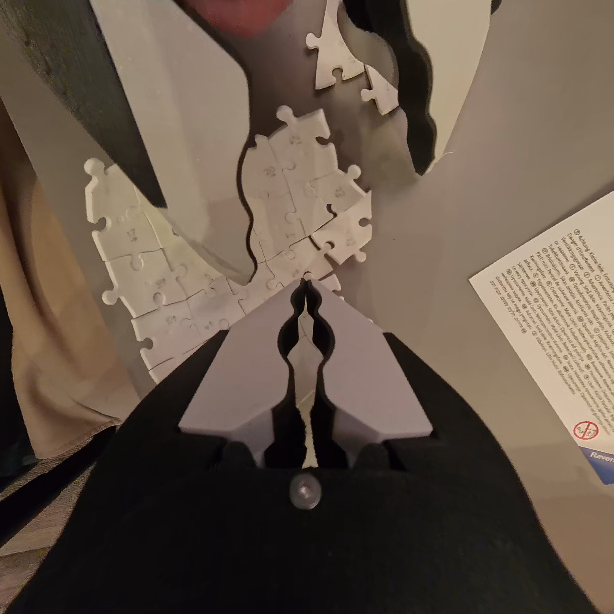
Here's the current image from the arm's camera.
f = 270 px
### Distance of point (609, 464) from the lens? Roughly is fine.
15cm, roughly.

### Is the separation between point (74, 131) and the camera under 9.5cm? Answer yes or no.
no

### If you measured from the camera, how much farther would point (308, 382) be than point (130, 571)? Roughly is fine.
Looks like 13cm.

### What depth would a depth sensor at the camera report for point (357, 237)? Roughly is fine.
Close to 15cm.

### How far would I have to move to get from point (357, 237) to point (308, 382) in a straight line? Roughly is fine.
Looks like 9cm.

